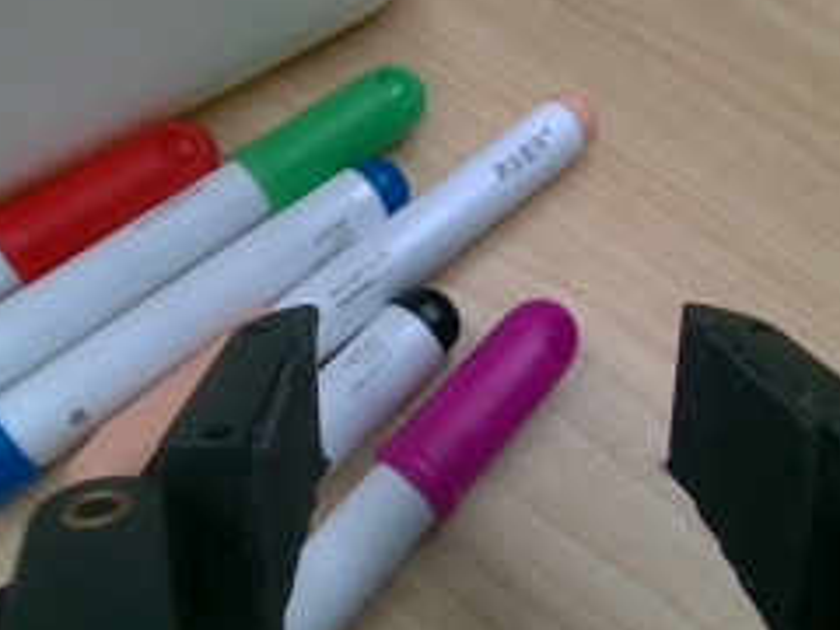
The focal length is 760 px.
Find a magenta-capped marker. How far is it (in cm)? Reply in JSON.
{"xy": [446, 442], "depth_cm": 13.3}
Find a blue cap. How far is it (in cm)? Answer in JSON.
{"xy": [386, 176], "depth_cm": 15.9}
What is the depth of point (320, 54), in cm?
18.8
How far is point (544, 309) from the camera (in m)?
0.147
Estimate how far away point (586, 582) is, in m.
0.139
